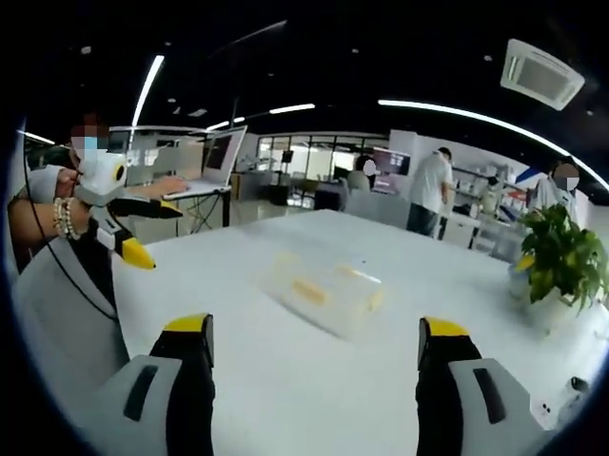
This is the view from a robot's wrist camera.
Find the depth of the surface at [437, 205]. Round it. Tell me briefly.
About 2.2 m.
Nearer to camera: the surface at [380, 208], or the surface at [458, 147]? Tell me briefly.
Should be the surface at [380, 208].
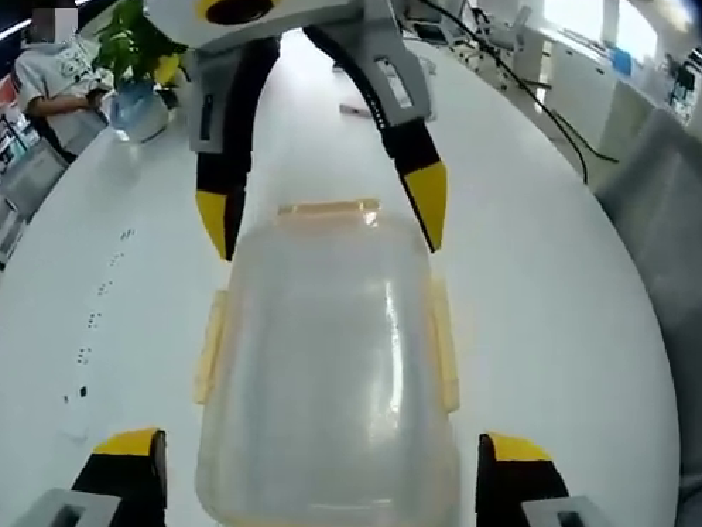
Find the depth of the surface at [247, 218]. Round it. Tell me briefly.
About 0.3 m.
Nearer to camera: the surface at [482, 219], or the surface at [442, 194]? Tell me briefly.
Should be the surface at [442, 194].
